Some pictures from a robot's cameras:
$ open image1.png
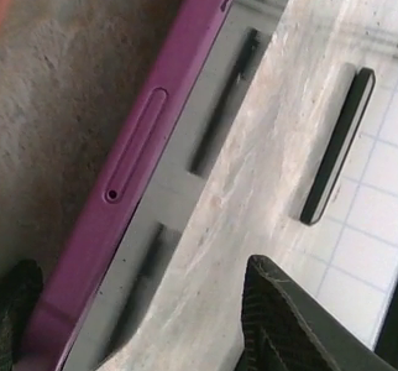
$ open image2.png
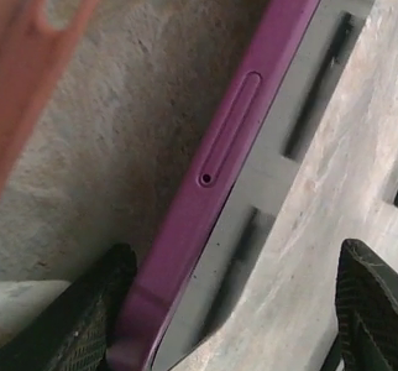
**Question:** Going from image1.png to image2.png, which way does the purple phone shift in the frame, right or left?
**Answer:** Right.

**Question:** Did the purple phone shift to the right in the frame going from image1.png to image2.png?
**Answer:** Yes.

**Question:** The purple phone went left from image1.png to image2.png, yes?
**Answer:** No.

